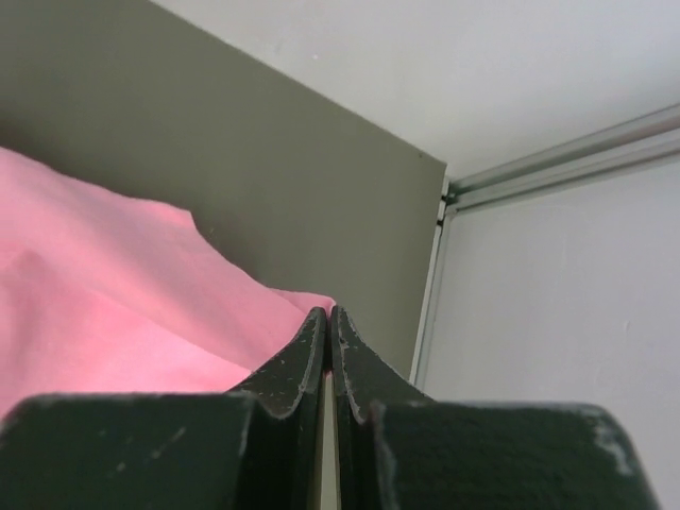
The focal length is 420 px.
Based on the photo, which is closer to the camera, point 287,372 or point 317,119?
point 287,372

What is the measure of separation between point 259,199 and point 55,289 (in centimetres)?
15.4

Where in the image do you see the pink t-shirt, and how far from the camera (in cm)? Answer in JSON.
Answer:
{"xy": [118, 308], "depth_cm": 25.9}

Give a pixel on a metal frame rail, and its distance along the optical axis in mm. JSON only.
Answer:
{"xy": [553, 159], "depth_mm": 379}

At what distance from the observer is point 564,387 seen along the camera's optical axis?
335 millimetres

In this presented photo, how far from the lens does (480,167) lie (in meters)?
0.443

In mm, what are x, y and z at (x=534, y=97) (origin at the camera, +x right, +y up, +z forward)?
(153, 127, 324)

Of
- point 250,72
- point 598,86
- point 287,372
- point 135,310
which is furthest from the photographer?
point 250,72

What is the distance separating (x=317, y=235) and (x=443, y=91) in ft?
0.521

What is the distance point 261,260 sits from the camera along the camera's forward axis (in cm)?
33.4

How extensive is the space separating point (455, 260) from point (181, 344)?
327 mm

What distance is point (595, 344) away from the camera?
324mm

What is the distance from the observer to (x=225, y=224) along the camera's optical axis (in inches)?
12.67

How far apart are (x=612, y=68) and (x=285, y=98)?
0.246 meters

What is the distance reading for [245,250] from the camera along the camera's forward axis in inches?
12.93

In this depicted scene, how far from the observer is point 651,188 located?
0.322 m

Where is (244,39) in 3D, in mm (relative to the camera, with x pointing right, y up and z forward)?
(-76, 175, 330)

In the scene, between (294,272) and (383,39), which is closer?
(383,39)

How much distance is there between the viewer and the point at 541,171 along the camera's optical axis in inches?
15.21
